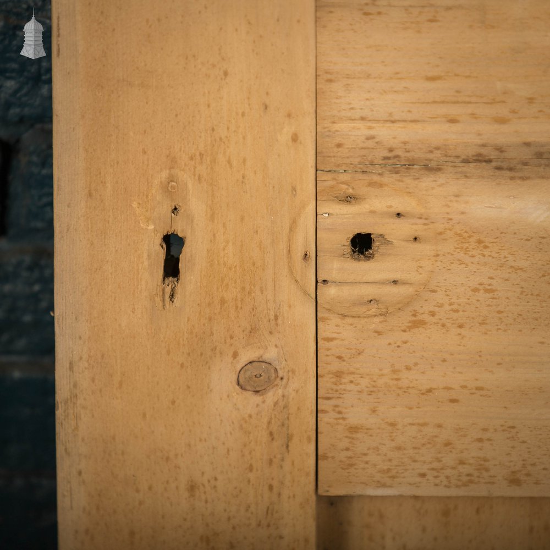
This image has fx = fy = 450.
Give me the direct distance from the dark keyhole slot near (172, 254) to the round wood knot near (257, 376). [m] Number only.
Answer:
0.072
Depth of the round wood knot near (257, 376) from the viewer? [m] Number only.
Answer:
0.215
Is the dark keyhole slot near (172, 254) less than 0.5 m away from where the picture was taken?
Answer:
Yes
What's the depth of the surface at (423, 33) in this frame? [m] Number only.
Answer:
0.212
